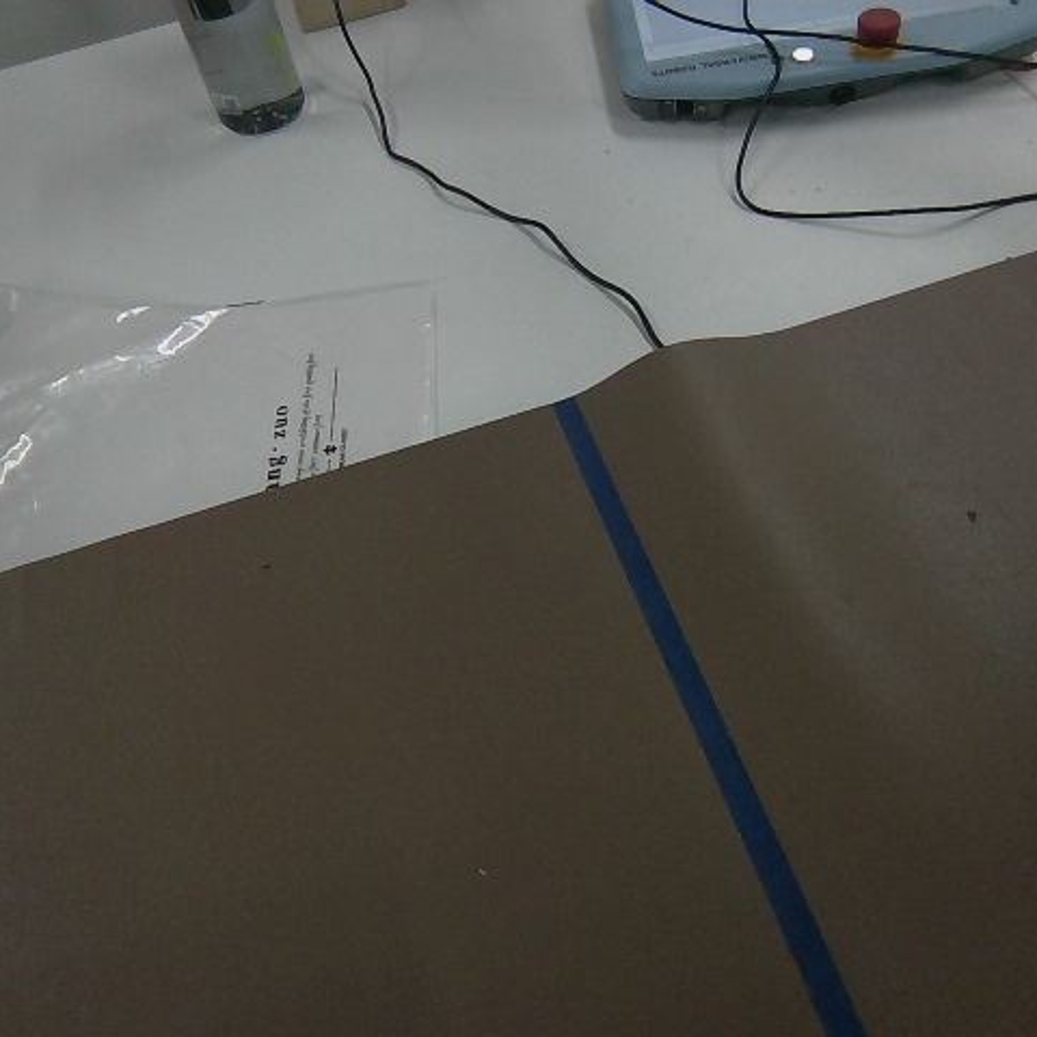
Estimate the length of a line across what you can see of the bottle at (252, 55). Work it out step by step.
Real size ≈ 6.7 cm
Edges: (201, 73), (287, 44)
Apparent size = √((287 − 201)² + (73 − 44)²) = 91 px
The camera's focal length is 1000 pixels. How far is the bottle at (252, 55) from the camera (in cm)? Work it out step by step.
Depth = focal length × real size / apparent size = 1000 × 6.7 / 91 = 73.6 cm
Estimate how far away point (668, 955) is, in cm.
28.8
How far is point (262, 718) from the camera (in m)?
0.351
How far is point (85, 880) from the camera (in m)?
0.324
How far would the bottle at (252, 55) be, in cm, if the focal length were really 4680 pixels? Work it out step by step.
Depth = focal length × real size / apparent size = 4680 × 6.7 / 91 = 344.6 cm
